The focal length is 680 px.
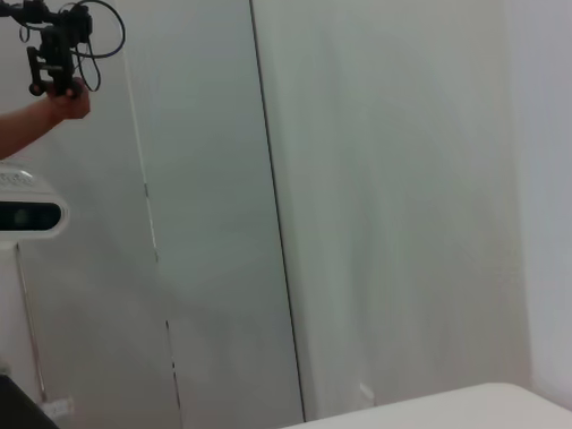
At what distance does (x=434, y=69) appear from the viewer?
1045 mm

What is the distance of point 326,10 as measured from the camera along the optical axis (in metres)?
1.40

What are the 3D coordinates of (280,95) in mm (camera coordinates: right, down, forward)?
(-14, -303, 1745)

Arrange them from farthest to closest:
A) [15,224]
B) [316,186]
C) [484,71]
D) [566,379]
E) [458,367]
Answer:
[316,186] > [458,367] > [484,71] > [566,379] > [15,224]

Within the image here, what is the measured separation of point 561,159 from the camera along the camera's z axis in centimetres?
62.9

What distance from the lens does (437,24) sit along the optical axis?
1.02 meters

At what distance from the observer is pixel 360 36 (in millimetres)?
1268

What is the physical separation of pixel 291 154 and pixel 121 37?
0.58 metres

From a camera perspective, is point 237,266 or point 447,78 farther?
point 237,266

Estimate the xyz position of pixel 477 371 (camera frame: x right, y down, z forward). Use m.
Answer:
(0.290, 0.239, 1.049)

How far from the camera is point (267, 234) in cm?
193.0

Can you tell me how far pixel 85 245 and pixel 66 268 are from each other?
82 mm

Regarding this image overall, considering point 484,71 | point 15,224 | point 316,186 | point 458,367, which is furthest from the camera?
point 316,186

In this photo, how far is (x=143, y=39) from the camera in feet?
6.13

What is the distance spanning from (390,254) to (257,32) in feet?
2.74

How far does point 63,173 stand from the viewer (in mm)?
1846

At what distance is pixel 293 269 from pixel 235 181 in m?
0.30

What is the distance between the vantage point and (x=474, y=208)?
39.19 inches

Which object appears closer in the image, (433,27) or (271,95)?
(433,27)

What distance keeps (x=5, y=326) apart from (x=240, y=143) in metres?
0.80

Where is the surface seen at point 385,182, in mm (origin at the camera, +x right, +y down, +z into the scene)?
(182, -58, 1254)

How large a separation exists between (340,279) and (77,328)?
79.3cm

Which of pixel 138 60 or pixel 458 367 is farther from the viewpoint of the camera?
pixel 138 60
